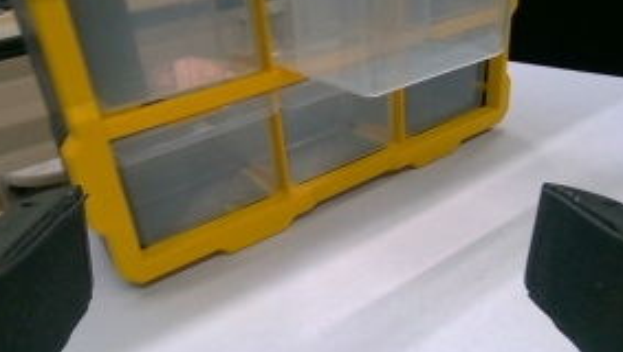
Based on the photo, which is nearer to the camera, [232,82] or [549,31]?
[232,82]

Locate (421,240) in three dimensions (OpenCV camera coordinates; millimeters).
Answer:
(75, 45, 340)

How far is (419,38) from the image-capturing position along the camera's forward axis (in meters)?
0.268

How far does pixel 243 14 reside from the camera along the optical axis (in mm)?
303

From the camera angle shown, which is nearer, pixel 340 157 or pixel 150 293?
pixel 150 293

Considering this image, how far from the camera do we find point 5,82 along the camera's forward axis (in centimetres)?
119.7

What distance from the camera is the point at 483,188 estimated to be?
15.75 inches

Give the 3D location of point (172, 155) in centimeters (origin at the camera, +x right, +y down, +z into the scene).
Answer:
(-9.1, -1.4, 30.3)

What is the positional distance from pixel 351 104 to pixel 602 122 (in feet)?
0.883

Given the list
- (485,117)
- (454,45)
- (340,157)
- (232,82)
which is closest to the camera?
(454,45)

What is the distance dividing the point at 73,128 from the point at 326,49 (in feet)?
0.494

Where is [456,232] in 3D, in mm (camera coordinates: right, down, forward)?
(100, 39, 348)

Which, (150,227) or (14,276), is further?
(150,227)

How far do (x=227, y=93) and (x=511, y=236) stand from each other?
21.3 cm

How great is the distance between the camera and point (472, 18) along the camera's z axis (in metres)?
0.287

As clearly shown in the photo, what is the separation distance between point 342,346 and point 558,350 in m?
0.105

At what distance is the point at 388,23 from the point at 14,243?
22.1 cm

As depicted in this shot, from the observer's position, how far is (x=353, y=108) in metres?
0.390

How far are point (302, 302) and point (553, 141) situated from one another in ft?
1.002

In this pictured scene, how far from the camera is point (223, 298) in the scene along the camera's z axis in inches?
11.79

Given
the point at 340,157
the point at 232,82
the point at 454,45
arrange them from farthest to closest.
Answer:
the point at 340,157 > the point at 232,82 > the point at 454,45

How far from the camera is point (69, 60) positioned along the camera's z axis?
241mm

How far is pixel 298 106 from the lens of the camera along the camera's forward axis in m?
0.340
